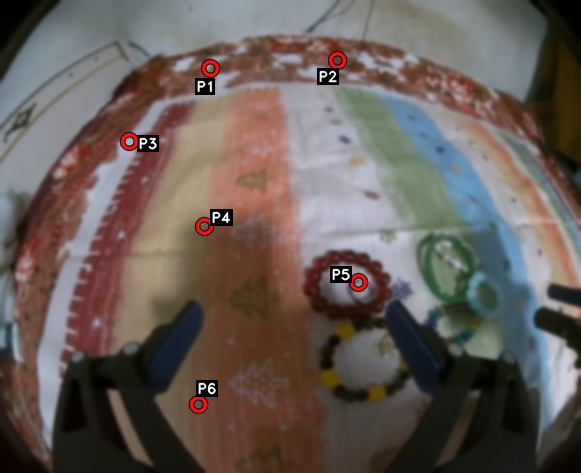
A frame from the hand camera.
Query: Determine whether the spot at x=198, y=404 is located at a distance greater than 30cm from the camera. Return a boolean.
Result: false
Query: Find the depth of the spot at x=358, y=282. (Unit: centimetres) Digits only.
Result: 18.8
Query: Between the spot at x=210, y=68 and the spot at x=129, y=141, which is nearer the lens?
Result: spot at x=129, y=141
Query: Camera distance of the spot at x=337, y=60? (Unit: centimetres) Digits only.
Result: 54.7
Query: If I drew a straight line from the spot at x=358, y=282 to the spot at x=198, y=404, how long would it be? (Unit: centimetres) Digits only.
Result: 16.8
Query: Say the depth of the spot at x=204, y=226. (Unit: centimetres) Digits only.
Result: 21.5
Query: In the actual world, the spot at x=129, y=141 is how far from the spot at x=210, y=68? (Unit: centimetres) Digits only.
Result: 37.7
